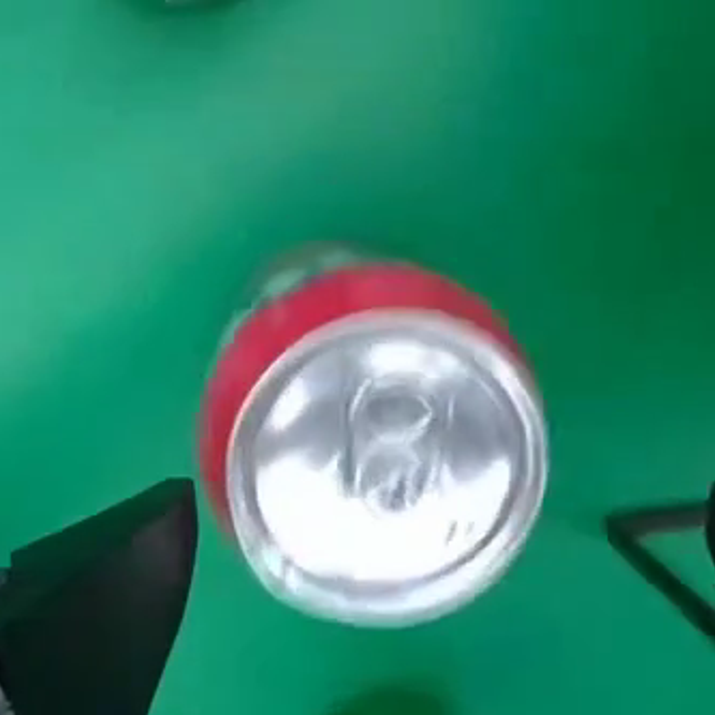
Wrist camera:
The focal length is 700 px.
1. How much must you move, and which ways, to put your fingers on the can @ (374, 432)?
1.0 centimetres left / 1.5 centimetres up / 0.2 centimetres back
